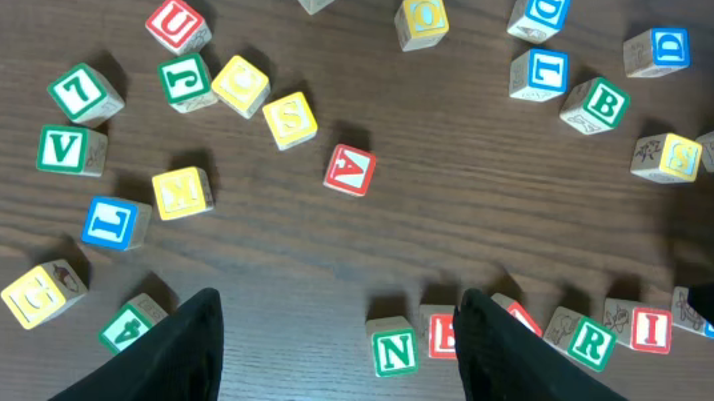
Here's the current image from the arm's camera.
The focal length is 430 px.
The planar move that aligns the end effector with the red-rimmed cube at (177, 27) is 4.3 inches to the left and 1.0 inches up.
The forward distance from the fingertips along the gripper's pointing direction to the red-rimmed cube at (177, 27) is 9.3 inches.
